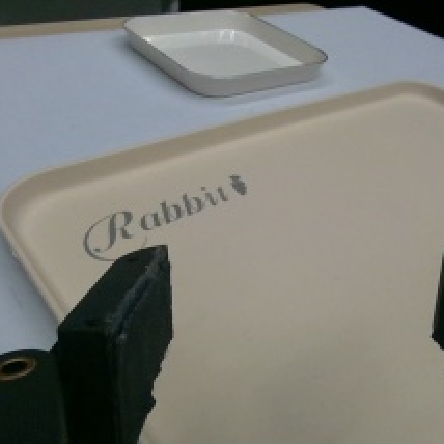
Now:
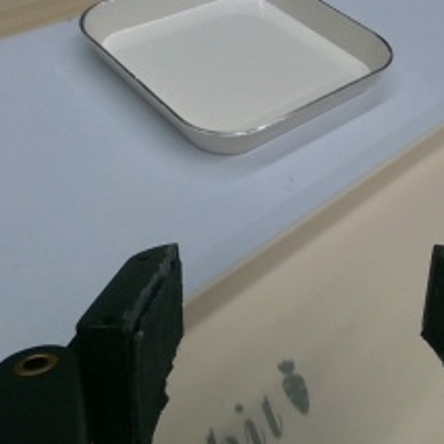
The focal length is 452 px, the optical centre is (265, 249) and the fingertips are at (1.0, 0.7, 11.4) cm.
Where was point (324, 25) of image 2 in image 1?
[283, 41]
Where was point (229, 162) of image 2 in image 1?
[213, 100]
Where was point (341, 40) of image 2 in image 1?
[291, 52]
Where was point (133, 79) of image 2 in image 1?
[155, 51]
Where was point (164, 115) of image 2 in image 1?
[172, 72]
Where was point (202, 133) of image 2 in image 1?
[197, 76]
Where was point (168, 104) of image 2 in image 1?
[175, 61]
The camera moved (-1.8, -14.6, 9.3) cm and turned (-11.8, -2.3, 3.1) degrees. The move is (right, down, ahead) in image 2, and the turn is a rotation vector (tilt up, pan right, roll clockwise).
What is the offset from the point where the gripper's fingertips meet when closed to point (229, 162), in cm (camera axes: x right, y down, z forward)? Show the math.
In image 1: (213, 100)
Lens distortion: small
With the camera's turn undone = (213, 100) rotated by (11.8, 2.3, -3.1) degrees = (216, -8)
Parallax in y = -8 - 162 = -170 px
Pixels from centre = -8 - 249 = -257 px
Depth = (focal length × move down - pixels from centre × move ahead) / parallax = (452 × (-14.6) - (-257) × 9.3) / (-170) = (-6599.2 - (-2390.1)) / (-170) = -4209.1 / (-170) = 24.8 cm
Right of the camera = (x - centre x) × depth / focal length = (229 - 265) × 24.8 / 452 = -2.0 cm
Down from the camera = (y - centre y) × depth / focal length = (162 - 249) × 24.8 / 452 = -4.8 cm
From the fingertips = (right, down, depth) - fingertips = (-2.0, -4.8, 24.8) - (1.0, 0.7, 11.4) = (-3.0, -5.5, 13.4) cm
Would closing now pinch that exact spot? no
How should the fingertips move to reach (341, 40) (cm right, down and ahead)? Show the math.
In image 1: (291, 52)
Lens distortion: small
With the camera's turn undone = (291, 52) rotated by (11.8, 2.3, -3.1) degrees = (299, -74)
Parallax in y = -74 - 40 = -114 px
Pixels from centre = -74 - 249 = -323 px
Depth = (focal length × move down - pixels from centre × move ahead) / parallax = (452 × (-14.6) - (-323) × 9.3) / (-114) = (-6599.2 - (-3003.9)) / (-114) = -3595.3 / (-114) = 31.5 cm
Right of the camera = (x - centre x) × depth / focal length = (341 - 265) × 31.5 / 452 = 5.3 cm
Down from the camera = (y - centre y) × depth / focal length = (40 - 249) × 31.5 / 452 = -14.6 cm
From the fingertips = (right, down, depth) - fingertips = (5.3, -14.6, 31.5) - (1.0, 0.7, 11.4) = (4.3, -15.3, 20.1) cm
Would closing now pinch that exact spot? no
